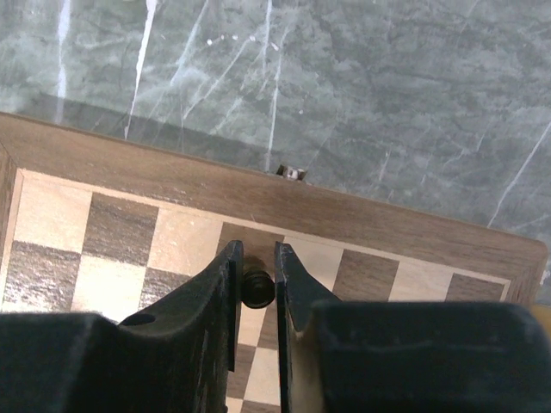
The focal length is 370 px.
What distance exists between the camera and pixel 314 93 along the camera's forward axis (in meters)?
0.199

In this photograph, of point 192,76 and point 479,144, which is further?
point 479,144

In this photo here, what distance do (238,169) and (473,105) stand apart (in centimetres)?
13.8

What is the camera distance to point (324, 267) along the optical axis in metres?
0.188

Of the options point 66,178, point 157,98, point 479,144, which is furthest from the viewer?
point 479,144

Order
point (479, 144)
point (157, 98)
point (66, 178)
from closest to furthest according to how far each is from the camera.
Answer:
1. point (66, 178)
2. point (157, 98)
3. point (479, 144)

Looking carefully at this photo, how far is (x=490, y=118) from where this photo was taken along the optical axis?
0.211 m

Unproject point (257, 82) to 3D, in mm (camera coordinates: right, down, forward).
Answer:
(-9, -65, 195)

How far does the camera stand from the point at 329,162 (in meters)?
0.205

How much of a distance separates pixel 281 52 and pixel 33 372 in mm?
189

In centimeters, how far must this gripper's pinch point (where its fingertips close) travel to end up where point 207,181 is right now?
4.7

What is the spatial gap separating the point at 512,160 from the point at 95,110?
0.233 meters

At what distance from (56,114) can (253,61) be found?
104mm

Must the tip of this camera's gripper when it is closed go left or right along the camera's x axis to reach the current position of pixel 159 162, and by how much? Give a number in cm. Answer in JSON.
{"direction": "left", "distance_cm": 4.7}

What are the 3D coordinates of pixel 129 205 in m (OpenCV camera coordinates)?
(-0.068, -0.001, 0.174)

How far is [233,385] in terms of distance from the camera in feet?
0.631

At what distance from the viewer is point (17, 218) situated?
0.555 ft

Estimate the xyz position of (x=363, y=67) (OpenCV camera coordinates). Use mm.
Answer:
(47, -74, 199)

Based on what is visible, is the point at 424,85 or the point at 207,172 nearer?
the point at 207,172

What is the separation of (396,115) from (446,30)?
0.053m

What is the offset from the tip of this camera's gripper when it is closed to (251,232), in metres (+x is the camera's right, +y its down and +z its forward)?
(-0.005, -0.005, 0.032)

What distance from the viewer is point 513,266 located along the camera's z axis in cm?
19.9

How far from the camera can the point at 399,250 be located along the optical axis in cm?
19.1

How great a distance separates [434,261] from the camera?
7.64 inches

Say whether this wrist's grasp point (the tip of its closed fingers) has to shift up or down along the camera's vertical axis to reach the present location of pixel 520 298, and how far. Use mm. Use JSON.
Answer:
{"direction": "down", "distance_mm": 32}

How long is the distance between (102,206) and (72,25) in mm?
92
